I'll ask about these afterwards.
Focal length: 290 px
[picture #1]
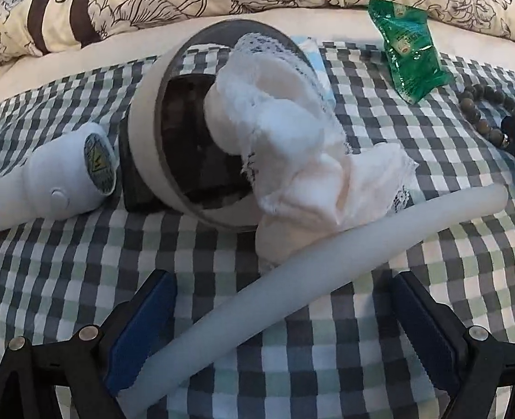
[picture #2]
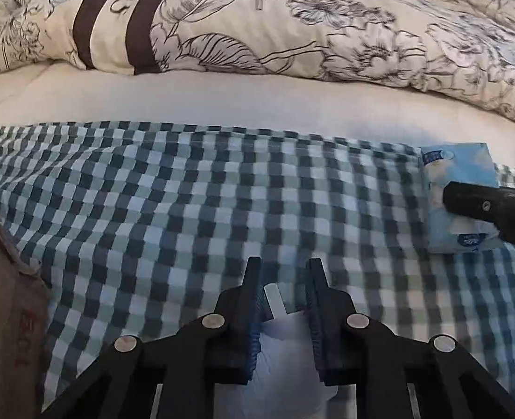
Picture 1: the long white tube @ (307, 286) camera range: 9.2 centimeters
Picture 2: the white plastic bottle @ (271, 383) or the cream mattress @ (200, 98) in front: The white plastic bottle
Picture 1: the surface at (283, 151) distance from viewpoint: 7.9 centimeters
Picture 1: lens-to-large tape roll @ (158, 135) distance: 8.1 centimeters
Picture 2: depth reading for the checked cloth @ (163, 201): 16.8 centimeters
